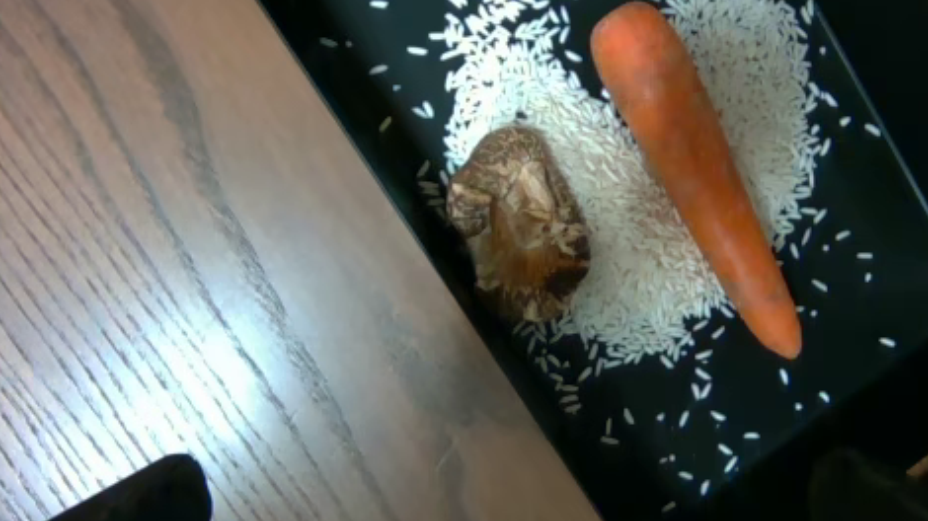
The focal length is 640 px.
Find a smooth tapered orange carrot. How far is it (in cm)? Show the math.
Location: (646, 68)
Edges: (614, 10), (799, 349)
Size in pixels = √((799 - 614)² + (349 - 10)²) = 386 px
Actual size ≈ 13.6 cm
Depth = focal length · actual size / size in pixels = 640 · 13.6 / 386 = 22.5 cm
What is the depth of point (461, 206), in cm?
20.9
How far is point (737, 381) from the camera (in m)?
0.247
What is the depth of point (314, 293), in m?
0.227
